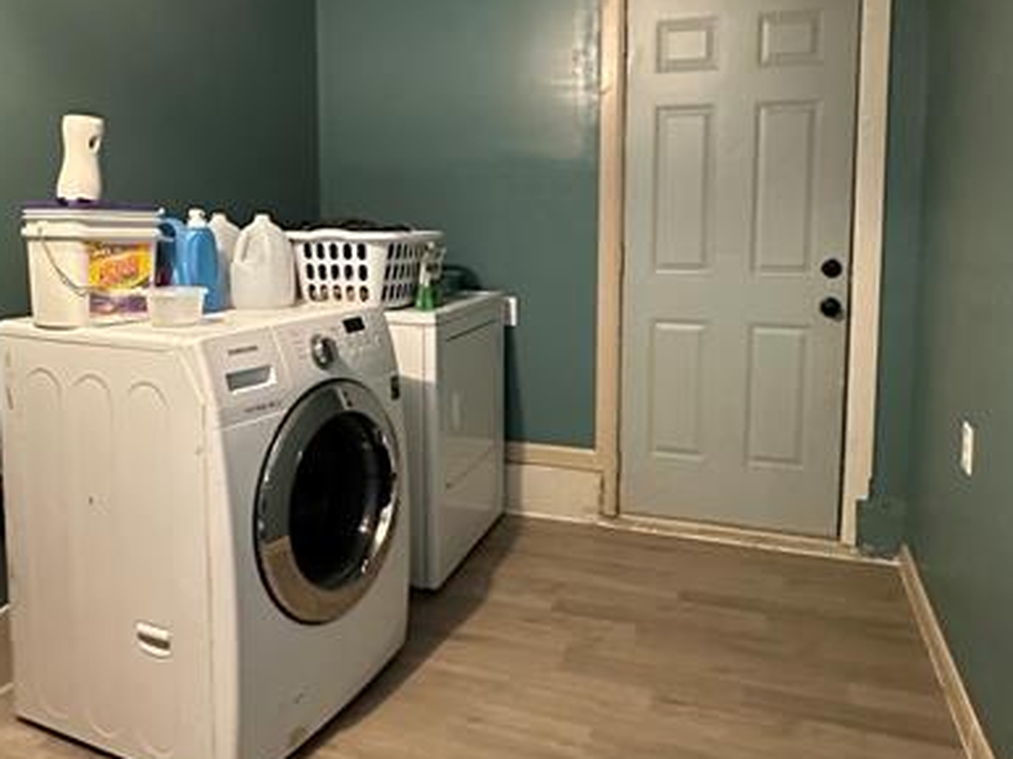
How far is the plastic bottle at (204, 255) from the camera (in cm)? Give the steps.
Opposite edges: (203, 211), (203, 310)
Real span: about 22.6 cm
Span in the image = 310 - 211 = 99 px
Focal length: about 760 px
Distance from the camera = focal length * real span / span in the image = 760 * 22.6 / 99 = 173.5 cm
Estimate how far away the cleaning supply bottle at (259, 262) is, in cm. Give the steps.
Opposite edges: (261, 213), (261, 312)
Real span: about 23.8 cm
Span in the image = 312 - 213 = 99 px
Distance from the camera = focal length * real span / span in the image = 760 * 23.8 / 99 = 182.7 cm
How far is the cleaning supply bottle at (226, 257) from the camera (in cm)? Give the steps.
Opposite edges: (215, 212), (231, 303)
Real span: about 22.6 cm
Span in the image = sqrt((231 - 215)^2 + (303 - 212)^2) = 92 px
Distance from the camera = focal length * real span / span in the image = 760 * 22.6 / 92 = 186.7 cm
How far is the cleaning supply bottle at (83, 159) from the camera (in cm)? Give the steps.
Opposite edges: (81, 114), (78, 206)
Real span: about 20.3 cm
Span in the image = sqrt((81 - 78)^2 + (206 - 114)^2) = 92 px
Distance from the camera = focal length * real span / span in the image = 760 * 20.3 / 92 = 167.7 cm
